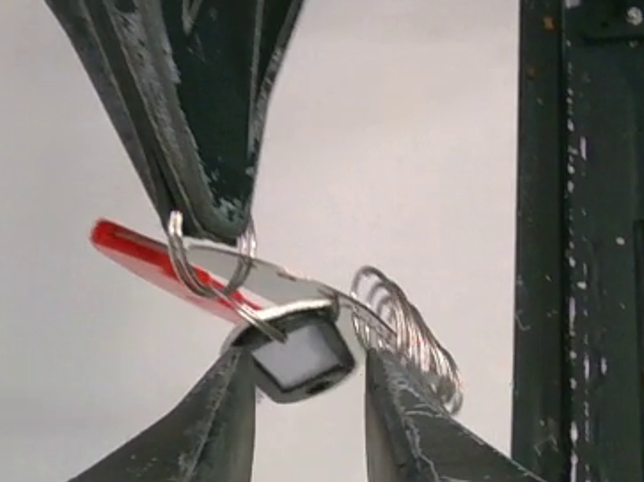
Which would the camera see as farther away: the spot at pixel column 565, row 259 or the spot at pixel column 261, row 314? the spot at pixel column 565, row 259
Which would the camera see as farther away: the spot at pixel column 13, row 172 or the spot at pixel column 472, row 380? the spot at pixel column 13, row 172
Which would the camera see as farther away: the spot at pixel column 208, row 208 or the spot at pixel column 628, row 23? the spot at pixel column 628, row 23
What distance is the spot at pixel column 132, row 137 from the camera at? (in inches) 5.2in
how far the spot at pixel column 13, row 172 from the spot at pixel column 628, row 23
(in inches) 19.9in
